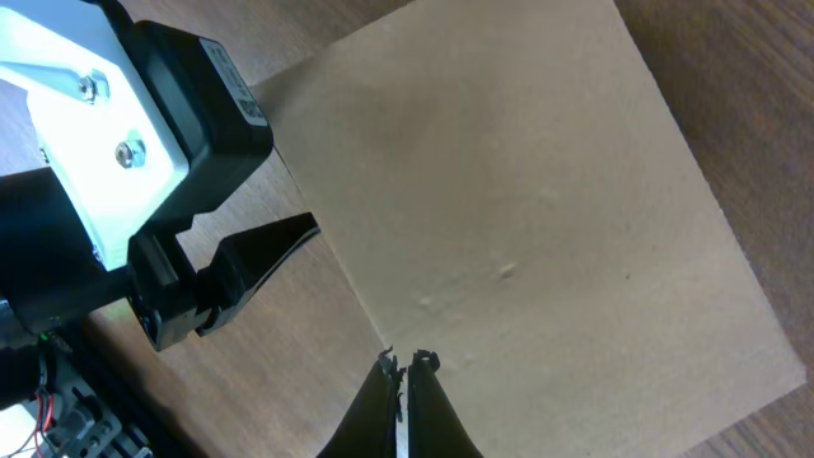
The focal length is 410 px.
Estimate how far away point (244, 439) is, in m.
0.336
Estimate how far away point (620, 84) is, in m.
0.155
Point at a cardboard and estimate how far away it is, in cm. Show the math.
Pixel: (504, 188)
Edges: (371, 320), (690, 151)
Apparent size = √((690 - 371)² + (320 - 151)²) = 361 px
Real size ≈ 13.6 cm
Distance from the camera = focal length × real size / apparent size = 410 × 13.6 / 361 = 15.4 cm
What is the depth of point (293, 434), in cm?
32.6
